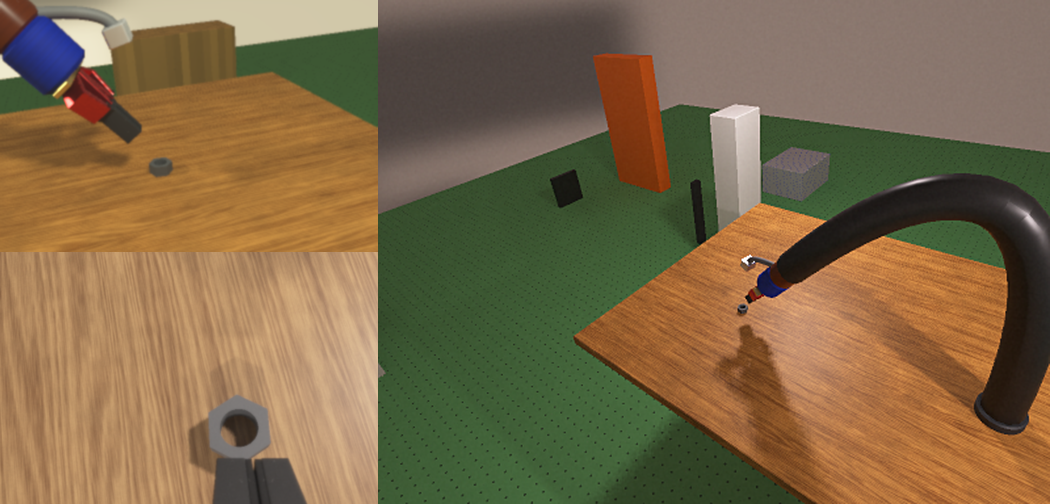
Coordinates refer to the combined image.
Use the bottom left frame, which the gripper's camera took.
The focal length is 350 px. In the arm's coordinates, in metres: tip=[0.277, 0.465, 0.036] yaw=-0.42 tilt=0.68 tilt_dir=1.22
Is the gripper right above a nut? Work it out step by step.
Nut: at (248, 412)
Spot straight below the gripper: (246, 493)
Error right in the picture: about 0.001 m
Error up in the picture: about 0.034 m
Picture right, in the arm's axes = (cos(yaw), sin(yaw)) = (cos(-0.42), sin(-0.42)) = (0.913, -0.408)
Picture up, in the arm's axes = (-sin(yaw), cos(yaw)) = (0.408, 0.913)
Move = error right * picture right + error up * picture up = 0.001 * (0.913, -0.408) + 0.034 * (0.408, 0.913) = (0.015, 0.031) m
New position = tip + move = (0.277, 0.465) + (0.015, 0.031) = (0.292, 0.496) m
Length of the move = sqrt(0.015^2 + 0.031^2) = 0.034 m
Lined up (within 0.02 m)? 0.034 >= 0.02, so no
